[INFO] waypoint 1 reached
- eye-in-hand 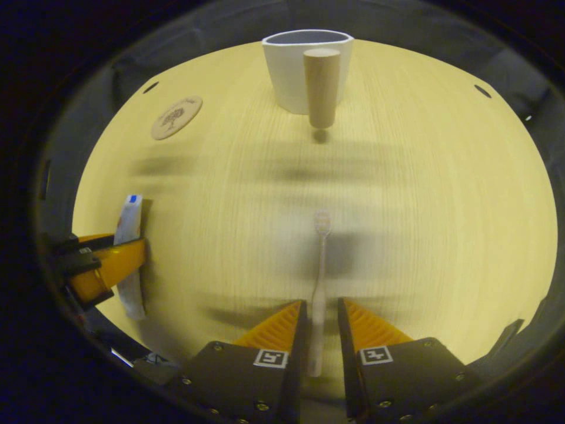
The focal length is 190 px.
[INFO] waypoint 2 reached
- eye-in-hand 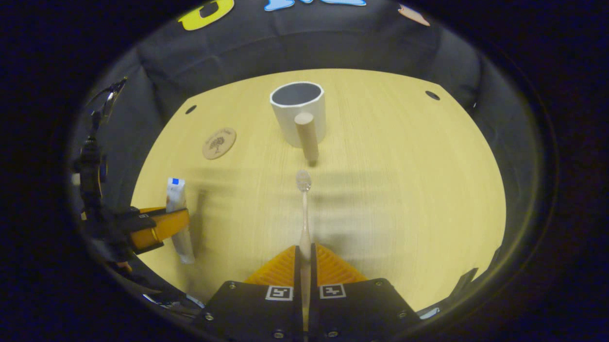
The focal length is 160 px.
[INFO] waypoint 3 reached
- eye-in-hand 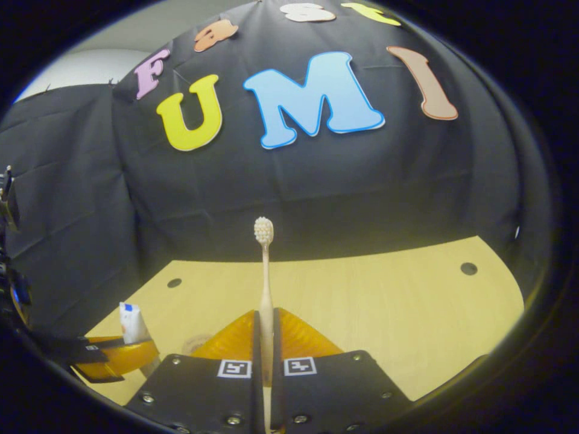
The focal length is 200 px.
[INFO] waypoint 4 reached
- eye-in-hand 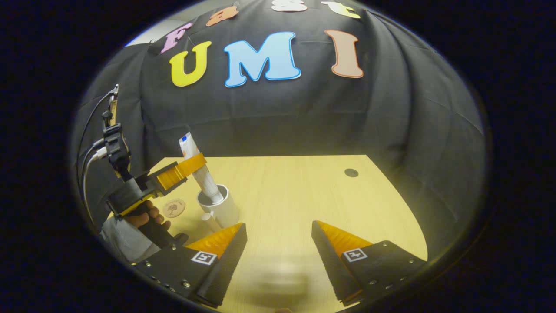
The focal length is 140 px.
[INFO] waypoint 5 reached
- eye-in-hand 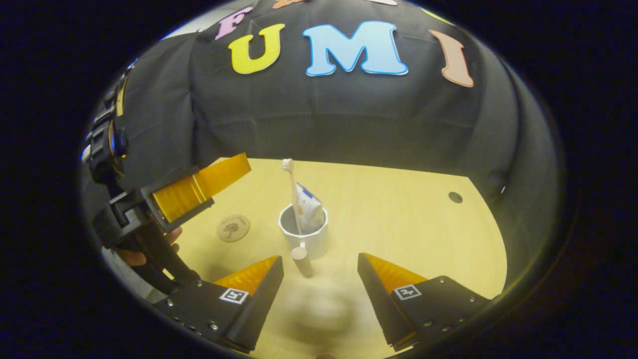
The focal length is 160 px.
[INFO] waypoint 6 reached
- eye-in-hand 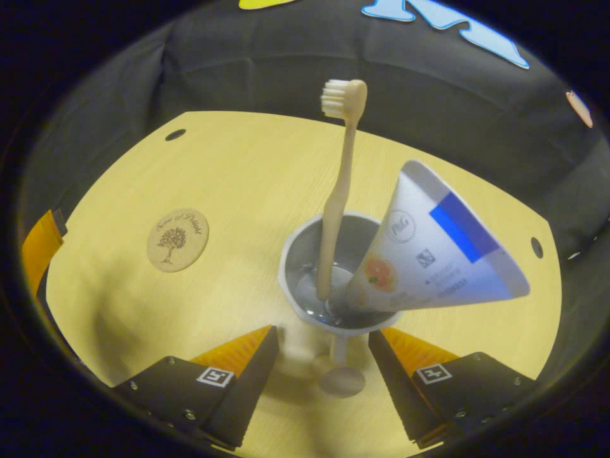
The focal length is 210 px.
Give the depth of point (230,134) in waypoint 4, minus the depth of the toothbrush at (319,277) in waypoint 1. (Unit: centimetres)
52.2cm
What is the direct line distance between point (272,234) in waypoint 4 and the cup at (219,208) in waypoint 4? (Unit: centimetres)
13.9cm
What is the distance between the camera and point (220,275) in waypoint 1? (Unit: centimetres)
15.6cm
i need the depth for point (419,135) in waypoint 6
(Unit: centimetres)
36.4cm
